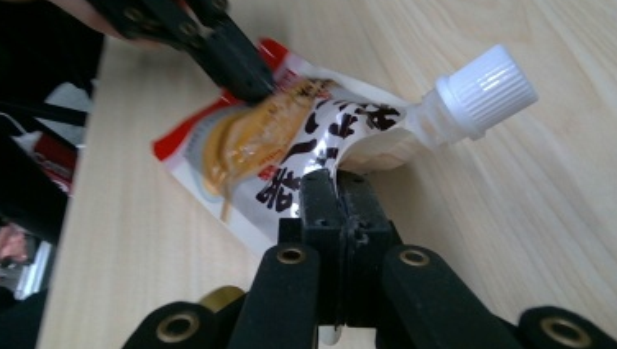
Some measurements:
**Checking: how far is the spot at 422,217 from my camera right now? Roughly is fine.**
The distance between the lens and the spot at 422,217 is 14 cm.

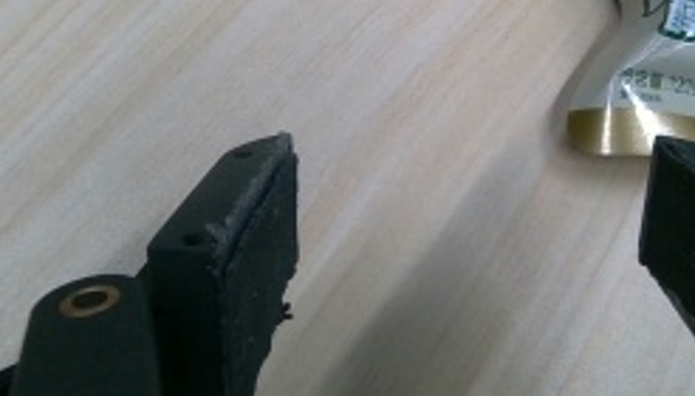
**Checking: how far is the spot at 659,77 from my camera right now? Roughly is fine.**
The distance between the lens and the spot at 659,77 is 13 cm.

